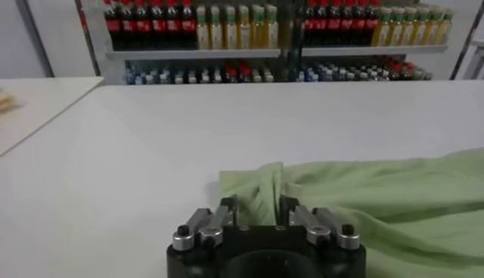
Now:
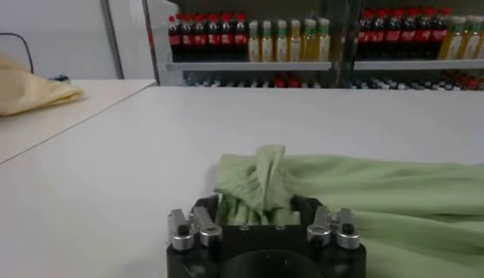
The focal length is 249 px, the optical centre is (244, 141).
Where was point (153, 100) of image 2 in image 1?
[109, 103]
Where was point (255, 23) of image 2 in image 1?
[202, 8]
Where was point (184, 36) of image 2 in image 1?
[125, 21]
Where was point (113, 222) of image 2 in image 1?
[110, 260]
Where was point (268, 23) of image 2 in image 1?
[216, 9]
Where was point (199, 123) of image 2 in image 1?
[170, 129]
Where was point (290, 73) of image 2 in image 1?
[241, 60]
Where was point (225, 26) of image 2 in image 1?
[171, 10]
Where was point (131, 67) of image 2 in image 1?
[60, 57]
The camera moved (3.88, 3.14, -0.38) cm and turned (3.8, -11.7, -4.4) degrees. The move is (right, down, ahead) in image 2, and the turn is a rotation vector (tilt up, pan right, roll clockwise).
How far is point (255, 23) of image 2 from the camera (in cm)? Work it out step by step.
Match in image 1: (202, 8)
Lens distortion: small
With the camera's turn undone = (202, 8) rotated by (-3.8, 11.7, 4.4) degrees = (263, 29)
Shift in x = 263 - 255 = 8 px, too small to triangulate
Depth by eye ~ 129.9 cm
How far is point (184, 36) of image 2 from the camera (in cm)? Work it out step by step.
Match in image 1: (125, 21)
Lens distortion: small
With the camera's turn undone = (125, 21) rotated by (-3.8, 11.7, 4.4) degrees = (193, 42)
Shift in x = 193 - 184 = 9 px, too small to triangulate
Depth by eye ~ 131.0 cm
